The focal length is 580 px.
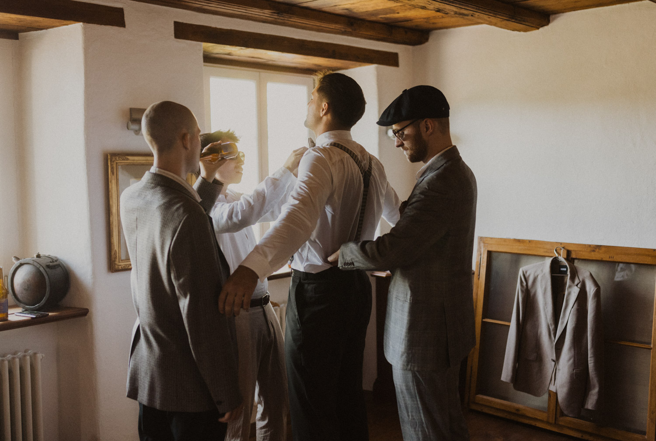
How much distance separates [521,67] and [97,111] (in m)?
2.60

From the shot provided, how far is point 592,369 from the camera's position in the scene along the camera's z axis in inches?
127

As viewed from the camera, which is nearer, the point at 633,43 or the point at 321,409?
the point at 321,409

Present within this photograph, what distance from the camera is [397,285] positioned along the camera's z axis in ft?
6.79

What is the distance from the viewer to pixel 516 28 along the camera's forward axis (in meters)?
3.62

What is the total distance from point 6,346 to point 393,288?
80.4 inches

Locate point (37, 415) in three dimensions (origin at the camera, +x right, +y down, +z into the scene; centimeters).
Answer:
(-145, 97, 288)

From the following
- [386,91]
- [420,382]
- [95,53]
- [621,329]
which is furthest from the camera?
[386,91]

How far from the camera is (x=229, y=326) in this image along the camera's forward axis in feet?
5.80

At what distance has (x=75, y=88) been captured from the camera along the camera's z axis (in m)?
2.81

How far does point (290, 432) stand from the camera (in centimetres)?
361

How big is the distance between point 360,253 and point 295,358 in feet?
1.52

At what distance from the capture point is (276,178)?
231cm

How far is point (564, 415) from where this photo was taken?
11.3 feet

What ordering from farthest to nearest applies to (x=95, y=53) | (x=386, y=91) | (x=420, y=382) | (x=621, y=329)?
(x=386, y=91) > (x=621, y=329) > (x=95, y=53) > (x=420, y=382)

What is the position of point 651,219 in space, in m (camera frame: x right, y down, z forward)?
(1.84, -0.01, 3.29)

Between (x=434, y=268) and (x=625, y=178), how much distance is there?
198cm

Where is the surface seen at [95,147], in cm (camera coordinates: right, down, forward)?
(-114, -36, 284)

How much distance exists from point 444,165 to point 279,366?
1181 mm

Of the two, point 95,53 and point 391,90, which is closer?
point 95,53

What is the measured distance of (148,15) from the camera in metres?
2.97

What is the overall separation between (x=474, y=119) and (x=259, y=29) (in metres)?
1.60

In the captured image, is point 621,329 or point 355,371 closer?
point 355,371
